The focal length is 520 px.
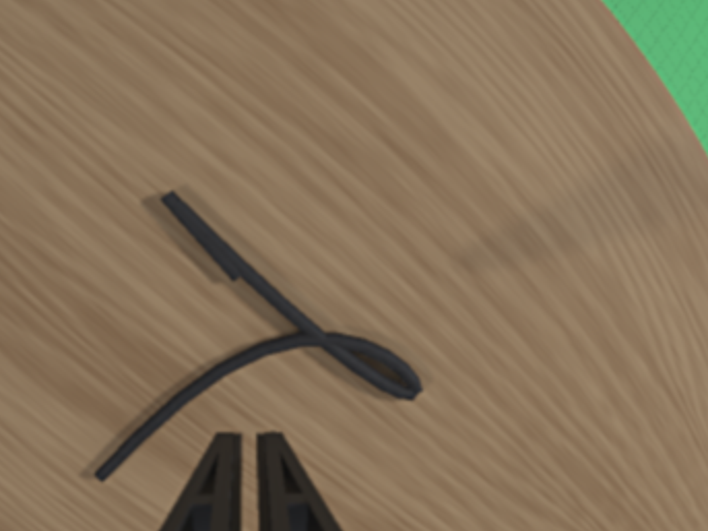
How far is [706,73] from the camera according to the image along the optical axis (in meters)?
0.877

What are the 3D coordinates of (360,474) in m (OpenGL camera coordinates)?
(0.004, -0.076, -0.180)

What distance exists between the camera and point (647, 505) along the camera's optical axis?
8.49 inches

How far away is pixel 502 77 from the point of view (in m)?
0.166

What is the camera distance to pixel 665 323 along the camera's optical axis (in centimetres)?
19.6

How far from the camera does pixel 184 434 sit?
166mm

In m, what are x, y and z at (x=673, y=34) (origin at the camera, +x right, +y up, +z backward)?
(0.665, 0.467, -0.849)

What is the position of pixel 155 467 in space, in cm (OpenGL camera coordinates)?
(-7.0, -7.3, -16.6)

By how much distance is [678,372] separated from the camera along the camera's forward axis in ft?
0.665

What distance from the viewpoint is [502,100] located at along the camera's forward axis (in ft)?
0.547

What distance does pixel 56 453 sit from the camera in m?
0.158

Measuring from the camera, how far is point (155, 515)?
0.169 metres
